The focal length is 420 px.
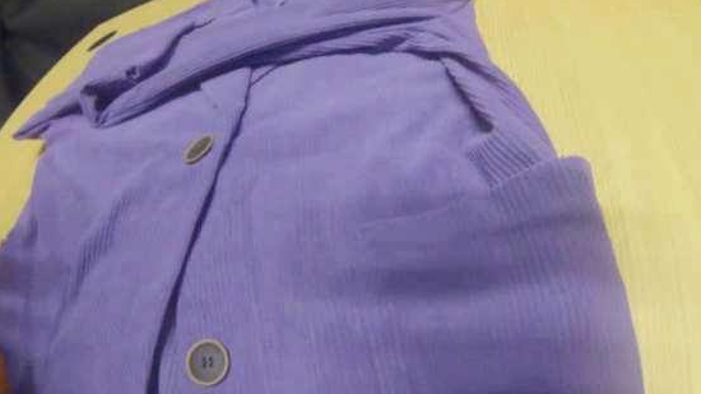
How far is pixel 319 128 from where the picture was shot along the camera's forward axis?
213mm

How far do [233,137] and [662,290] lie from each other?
22.8cm

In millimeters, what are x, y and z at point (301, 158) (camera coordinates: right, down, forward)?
(-25, -22, 203)

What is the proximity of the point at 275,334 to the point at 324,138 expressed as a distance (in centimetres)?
11.1

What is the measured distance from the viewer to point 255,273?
167 mm

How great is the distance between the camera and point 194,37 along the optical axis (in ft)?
1.12

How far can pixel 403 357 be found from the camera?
12.8 cm

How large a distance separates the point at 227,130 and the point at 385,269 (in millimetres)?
136

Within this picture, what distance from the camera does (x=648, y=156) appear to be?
165 millimetres

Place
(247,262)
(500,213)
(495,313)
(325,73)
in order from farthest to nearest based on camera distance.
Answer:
(325,73), (247,262), (500,213), (495,313)

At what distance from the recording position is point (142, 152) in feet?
0.81

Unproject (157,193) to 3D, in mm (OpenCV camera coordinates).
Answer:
(-111, -10, 218)

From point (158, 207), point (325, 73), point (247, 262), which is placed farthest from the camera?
point (325, 73)

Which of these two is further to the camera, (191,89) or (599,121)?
(191,89)

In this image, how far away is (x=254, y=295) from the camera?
161 millimetres

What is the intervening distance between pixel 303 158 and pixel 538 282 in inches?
5.08

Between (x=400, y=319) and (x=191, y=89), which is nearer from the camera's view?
(x=400, y=319)

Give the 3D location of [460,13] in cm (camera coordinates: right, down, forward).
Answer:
(6.7, -15.6, 26.3)

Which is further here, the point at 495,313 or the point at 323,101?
the point at 323,101

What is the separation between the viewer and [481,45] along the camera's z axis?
230mm

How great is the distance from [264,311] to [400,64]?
0.587 ft

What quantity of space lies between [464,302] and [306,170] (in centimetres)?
10.6

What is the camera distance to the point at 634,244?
137mm
